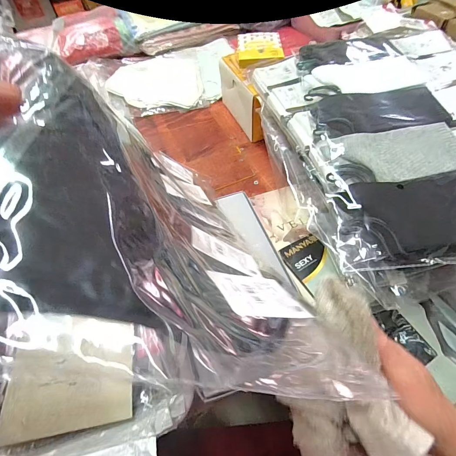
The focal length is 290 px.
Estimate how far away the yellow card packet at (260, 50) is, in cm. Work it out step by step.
Endpoints: (236, 51), (284, 52)
Physical size ≈ 10.7 cm
Size in the image = √((284 - 236)² + (52 - 51)²) = 48 px
Distance = focal length · physical size / size in the image = 290 · 10.7 / 48 = 64.6 cm
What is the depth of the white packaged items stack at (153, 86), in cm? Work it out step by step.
Endpoints: (105, 92), (201, 78)
Physical size ≈ 29.6 cm
Size in the image = √((201 - 105)² + (92 - 78)²) = 97 px
Distance = focal length · physical size / size in the image = 290 · 29.6 / 97 = 88.5 cm
